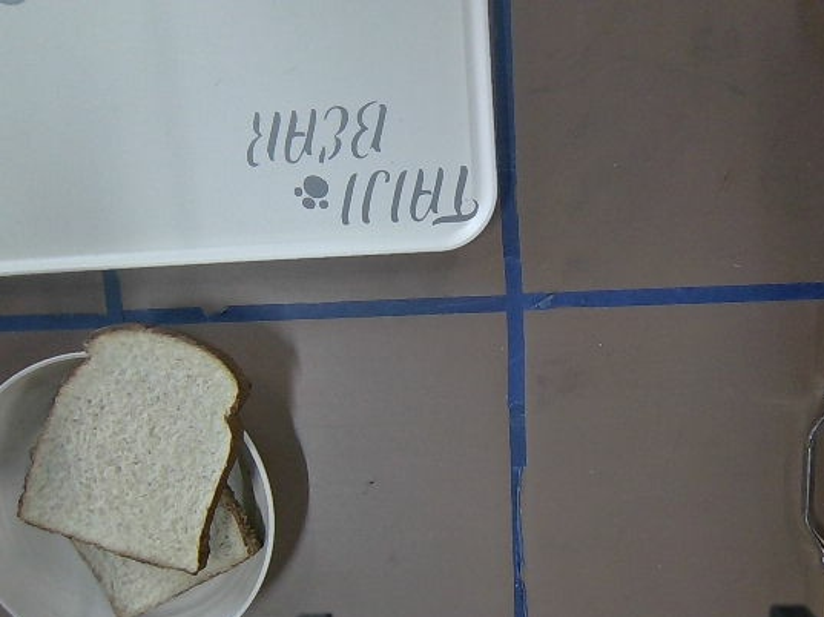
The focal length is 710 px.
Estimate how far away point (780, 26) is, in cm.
39.3
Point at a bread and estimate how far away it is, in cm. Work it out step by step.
Location: (135, 444)
Endpoints: (107, 550), (166, 332)
Size in pixels = √((166 − 107)² + (550 − 332)²) = 226 px
True size ≈ 13.4 cm
Distance from the camera = focal length × true size / size in pixels = 710 × 13.4 / 226 = 42.1 cm
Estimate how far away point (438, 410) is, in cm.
43.8
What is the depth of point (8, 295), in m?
0.436
